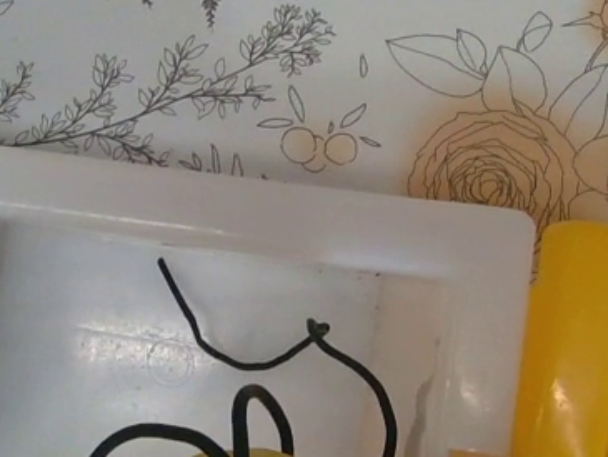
Compute the depth of the surface at (129, 241) in camera coordinates. [mm] Tell me briefly.
Approximately 163 mm.
Need depth of the surface at (159, 122) from the camera. [mm] Tell me briefly.
Around 168 mm.
Can you tell how far the surface at (448, 314) is from the camera? [mm] Tell me briefly.
94 mm, roughly.
Estimate the distance that separates the surface at (229, 100) and the surface at (448, 314). [mm] Tell me briefly.
Approximately 95 mm.
